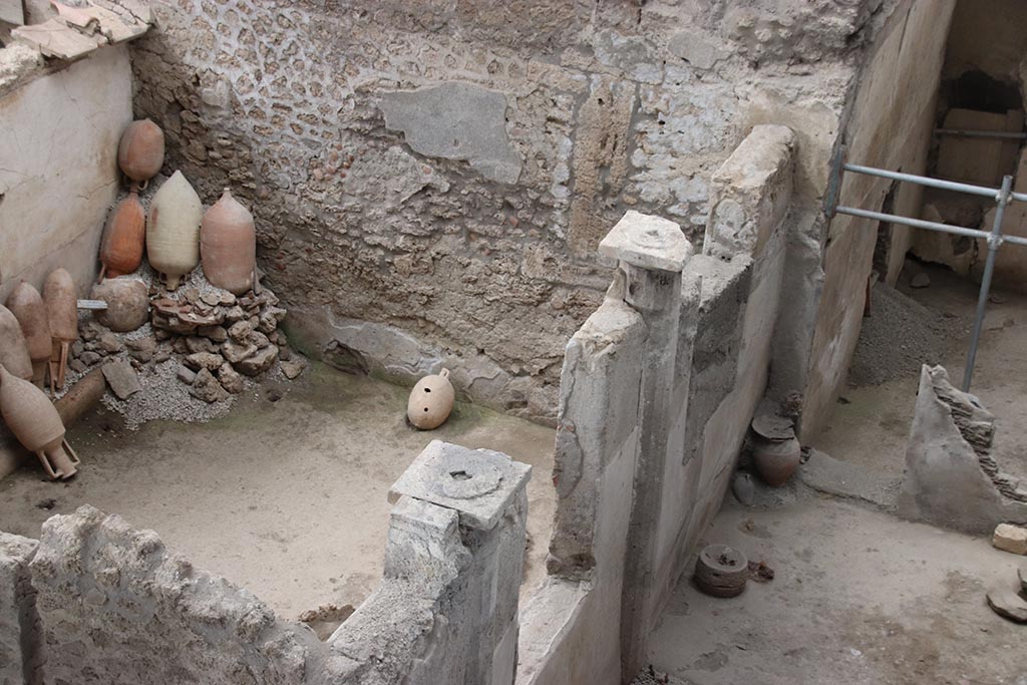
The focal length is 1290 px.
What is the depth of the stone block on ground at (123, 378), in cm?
735.5
